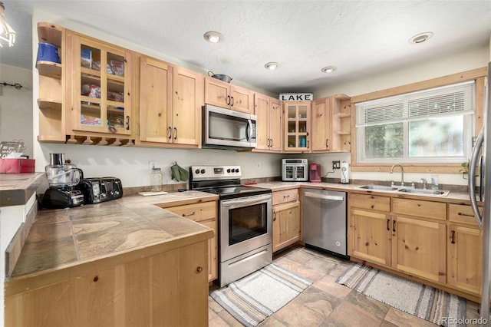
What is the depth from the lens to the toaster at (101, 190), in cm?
169.3
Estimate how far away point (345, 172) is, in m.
3.12
